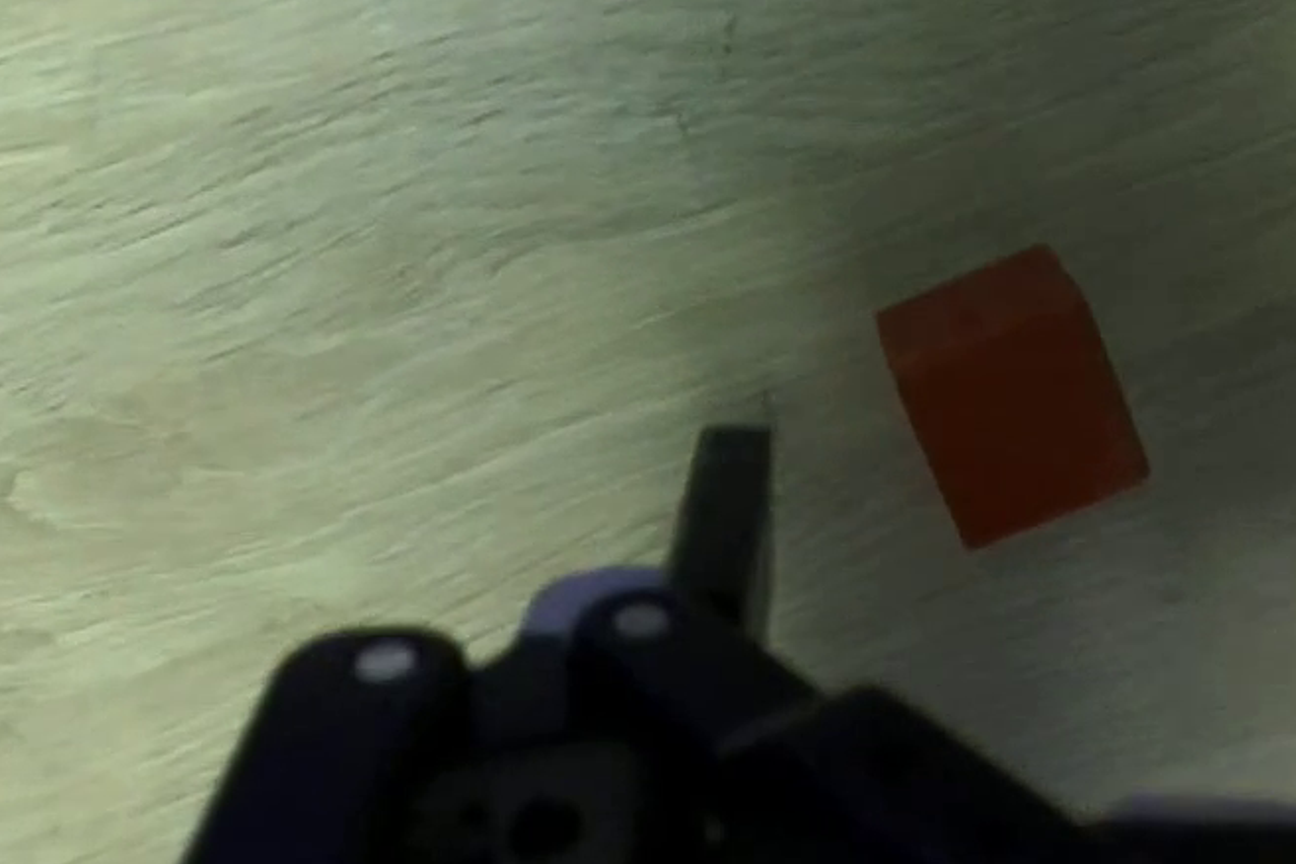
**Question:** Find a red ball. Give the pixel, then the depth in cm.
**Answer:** not in this picture

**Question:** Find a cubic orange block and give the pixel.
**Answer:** (1020,409)

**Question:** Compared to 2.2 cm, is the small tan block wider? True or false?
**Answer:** small tan block not found

